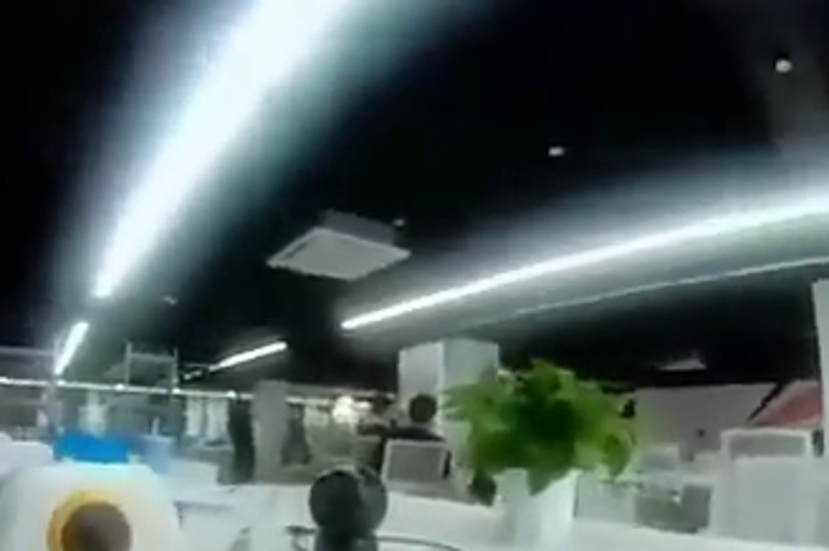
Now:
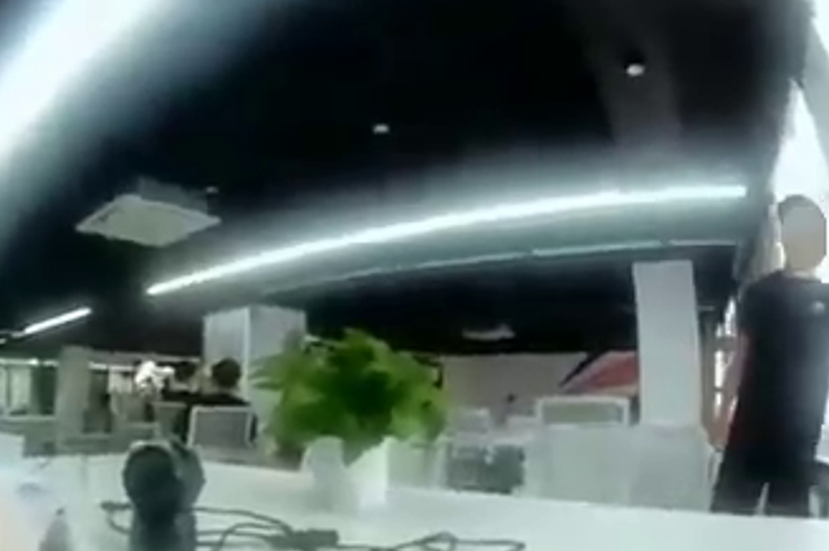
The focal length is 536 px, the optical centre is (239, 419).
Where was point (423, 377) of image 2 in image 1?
[608, 407]
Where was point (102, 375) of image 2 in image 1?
[299, 408]
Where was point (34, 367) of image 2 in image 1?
[231, 400]
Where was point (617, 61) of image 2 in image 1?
[765, 58]
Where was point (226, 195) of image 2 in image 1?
[413, 227]
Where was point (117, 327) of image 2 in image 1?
[313, 361]
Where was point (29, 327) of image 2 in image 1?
[225, 360]
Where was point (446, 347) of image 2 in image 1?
[639, 380]
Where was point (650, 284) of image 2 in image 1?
[828, 303]
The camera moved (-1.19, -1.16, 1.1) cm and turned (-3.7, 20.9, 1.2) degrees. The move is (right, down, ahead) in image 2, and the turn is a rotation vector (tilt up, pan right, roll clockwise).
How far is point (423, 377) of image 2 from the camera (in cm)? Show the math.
Match in image 1: (608, 407)
Lens distortion: too large to triangulate
Depth by eye ≈ 86.7 cm
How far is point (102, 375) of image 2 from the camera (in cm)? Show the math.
Match in image 1: (299, 408)
Lens distortion: small
Corrected for the turn = (299, 408) rotated by (3.7, -20.9, -1.2) degrees = (99, 373)
Parallax in x = 99 - 102 = -3 px, too small to triangulate
Depth by eye ≈ 524.3 cm
